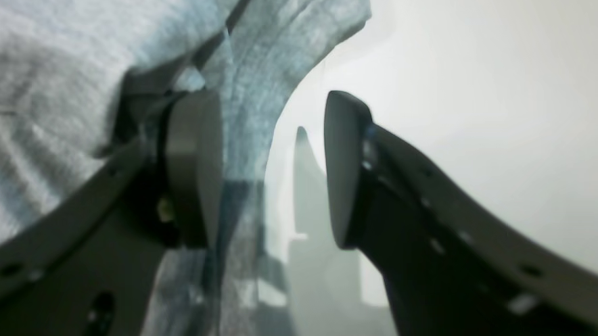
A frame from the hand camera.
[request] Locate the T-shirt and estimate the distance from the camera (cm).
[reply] (62, 17), 11 cm
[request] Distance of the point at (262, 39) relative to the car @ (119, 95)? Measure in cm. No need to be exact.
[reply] No car visible.
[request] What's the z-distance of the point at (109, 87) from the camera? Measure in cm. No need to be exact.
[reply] 11 cm.
